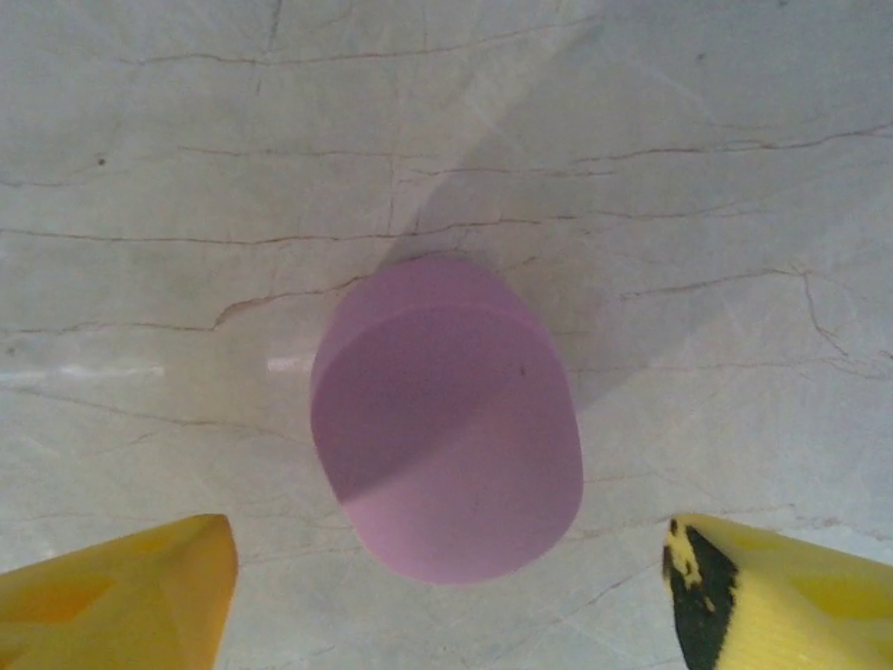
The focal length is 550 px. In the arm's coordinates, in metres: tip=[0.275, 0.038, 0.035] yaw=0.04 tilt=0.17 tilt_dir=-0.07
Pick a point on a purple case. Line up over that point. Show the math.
Purple case: at (447, 433)
Where the gripper would land: (447, 539)
Error right in the image ≈ 0.000 m
Error up in the image ≈ 0.024 m
Image right, in the arm's axes = (cos(yaw), sin(yaw)) = (cos(0.04), sin(0.04)) = (0.999, 0.040)
Image up, in the arm's axes = (-sin(yaw), cos(yaw)) = (-0.040, 0.999)
Move = error right * image right + error up * image up = 0.000 * (0.999, 0.040) + 0.024 * (-0.040, 0.999) = (-0.001, 0.024) m
Goal = tip + move = (0.275, 0.038) + (-0.001, 0.024) = (0.274, 0.062) m
Distance to move = sqrt((-0.001)^2 + 0.024^2) = 0.024 m
Already lined up (within 0.02 m)? 0.024 >= 0.02, so no
